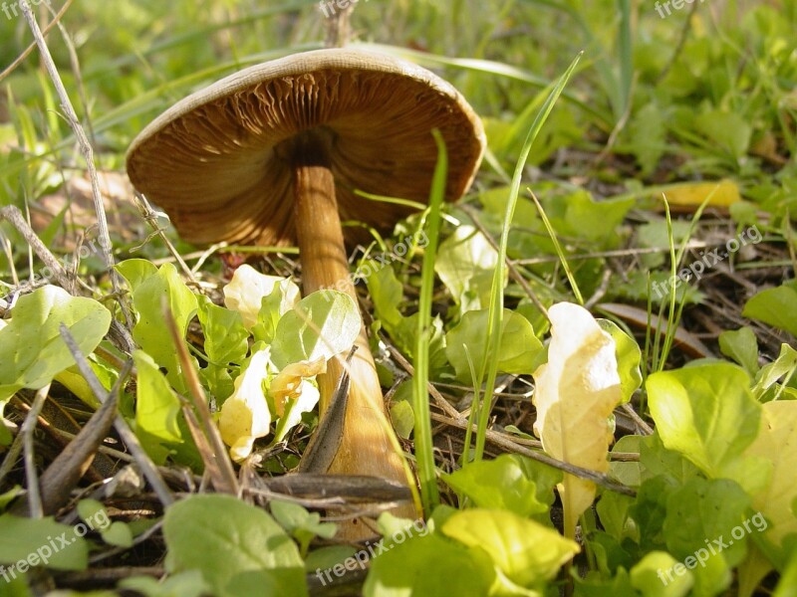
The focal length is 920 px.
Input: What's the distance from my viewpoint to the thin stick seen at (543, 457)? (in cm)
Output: 17.1 cm
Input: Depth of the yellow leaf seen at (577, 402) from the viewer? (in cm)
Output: 16.9 cm
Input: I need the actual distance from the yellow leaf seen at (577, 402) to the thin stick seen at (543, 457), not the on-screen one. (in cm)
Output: 1.2 cm
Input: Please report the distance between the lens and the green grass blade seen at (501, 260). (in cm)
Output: 17.2 cm
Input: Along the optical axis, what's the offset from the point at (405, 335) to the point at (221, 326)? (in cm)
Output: -3.7 cm
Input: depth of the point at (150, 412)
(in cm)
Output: 16.2 cm
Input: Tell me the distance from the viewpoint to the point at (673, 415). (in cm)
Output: 16.4 cm
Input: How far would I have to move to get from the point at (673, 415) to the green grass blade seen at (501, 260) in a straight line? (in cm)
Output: 4.2 cm
